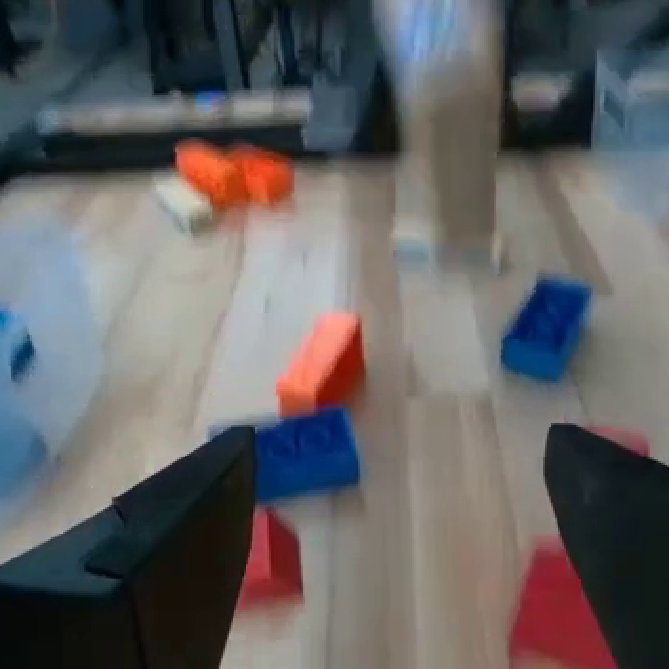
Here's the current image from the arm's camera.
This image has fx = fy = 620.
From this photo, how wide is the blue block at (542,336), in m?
My estimate is 0.034 m.

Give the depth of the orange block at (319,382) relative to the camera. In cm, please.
I'd say 29.4 cm.

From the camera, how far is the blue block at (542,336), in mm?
322 mm from the camera.

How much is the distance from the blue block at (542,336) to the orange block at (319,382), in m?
I get 0.121 m.

